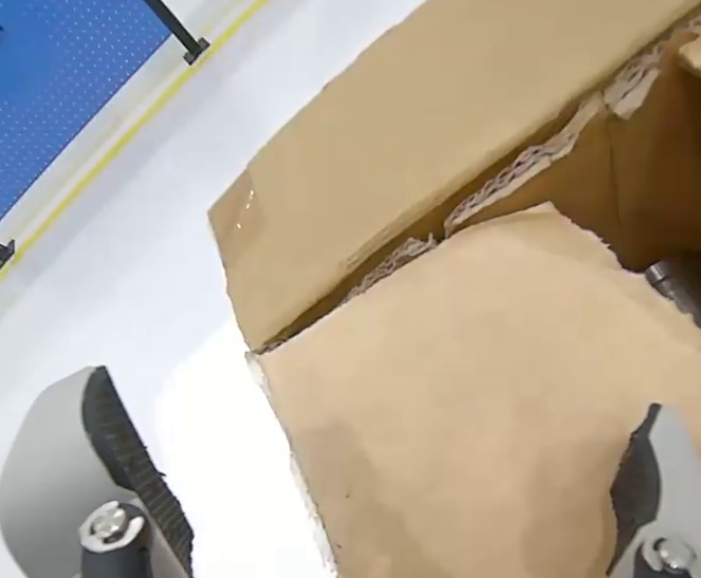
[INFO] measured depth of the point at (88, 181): 257.7 centimetres
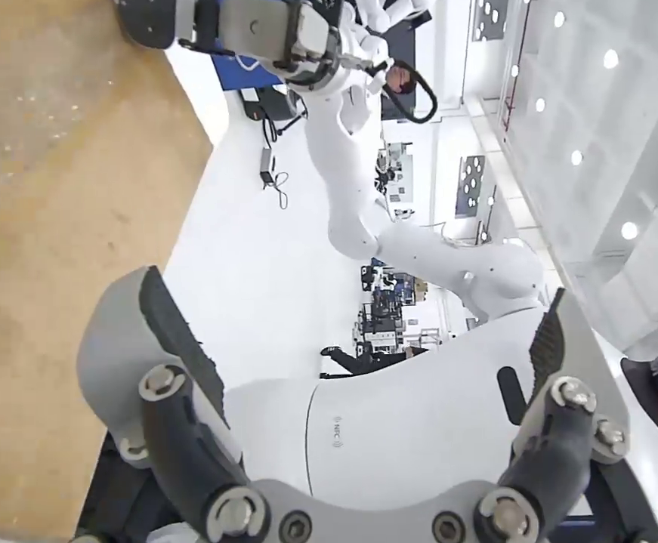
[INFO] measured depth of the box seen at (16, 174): 16.8 centimetres
